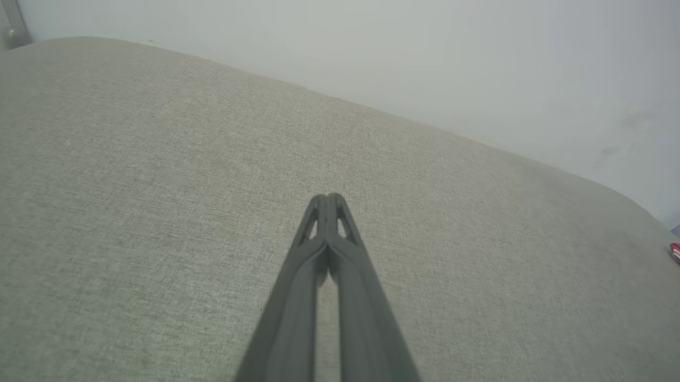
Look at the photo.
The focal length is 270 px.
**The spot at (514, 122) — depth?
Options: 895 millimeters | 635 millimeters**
635 millimeters

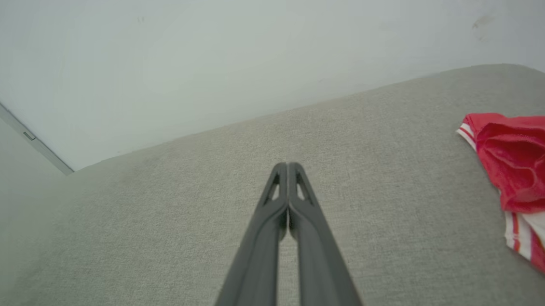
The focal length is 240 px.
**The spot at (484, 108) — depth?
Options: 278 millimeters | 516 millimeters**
278 millimeters

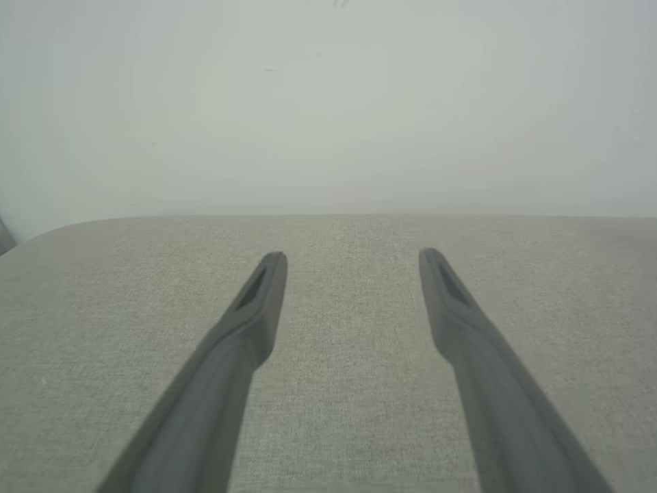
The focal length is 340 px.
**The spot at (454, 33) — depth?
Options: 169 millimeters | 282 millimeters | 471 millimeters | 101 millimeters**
471 millimeters

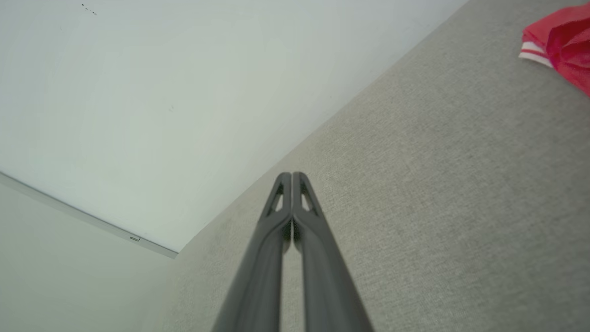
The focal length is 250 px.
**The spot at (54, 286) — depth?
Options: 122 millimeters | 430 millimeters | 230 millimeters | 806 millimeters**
806 millimeters

